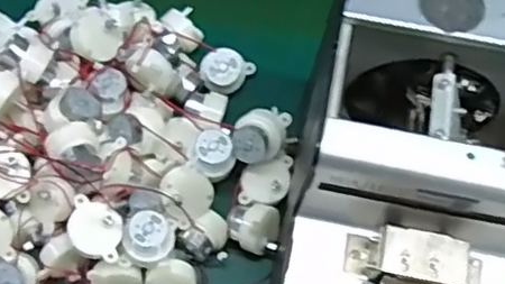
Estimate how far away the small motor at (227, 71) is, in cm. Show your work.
Opposite edges: (206, 88), (240, 53)
Physical size ≈ 3.5 cm
Apparent size = √((240 − 206)² + (88 − 53)²) = 49 px
Focal length ≈ 660 px
Depth = focal length × physical size ÷ apparent size = 660 × 3.5 ÷ 49 = 47.1 cm
